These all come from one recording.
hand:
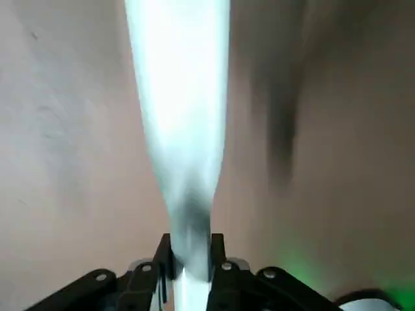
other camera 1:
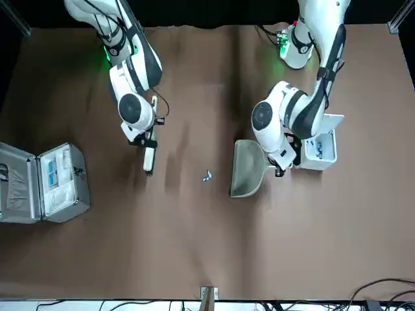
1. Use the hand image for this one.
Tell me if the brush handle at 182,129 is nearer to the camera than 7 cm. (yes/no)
No
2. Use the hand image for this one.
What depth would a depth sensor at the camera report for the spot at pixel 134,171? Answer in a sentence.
The depth is 28.8 cm.
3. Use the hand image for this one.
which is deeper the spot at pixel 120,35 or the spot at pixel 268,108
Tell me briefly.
the spot at pixel 268,108
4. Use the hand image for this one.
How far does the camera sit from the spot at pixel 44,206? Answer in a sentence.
It's roughly 29.7 cm from the lens.
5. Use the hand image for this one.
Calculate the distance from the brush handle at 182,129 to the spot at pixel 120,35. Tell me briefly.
approx 16.3 cm
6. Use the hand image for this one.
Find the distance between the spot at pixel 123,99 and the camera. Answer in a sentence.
It's about 24.9 cm away.
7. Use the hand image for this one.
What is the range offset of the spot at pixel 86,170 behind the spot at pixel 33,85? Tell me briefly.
by 4.7 cm
